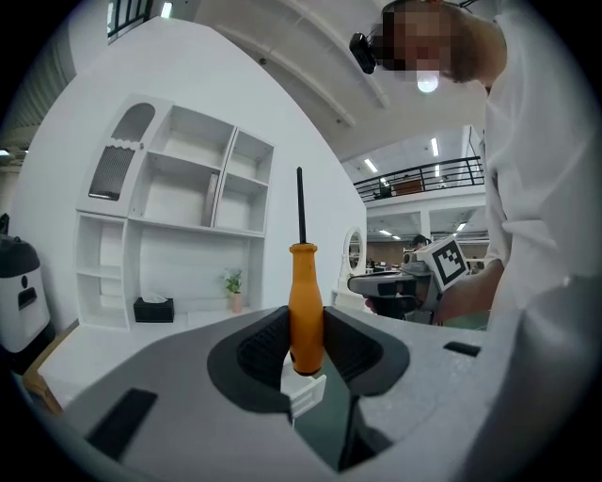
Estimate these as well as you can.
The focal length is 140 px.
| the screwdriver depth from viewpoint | 99 mm. |
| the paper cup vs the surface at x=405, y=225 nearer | Not found. |
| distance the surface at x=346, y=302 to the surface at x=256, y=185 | 1487 mm. |
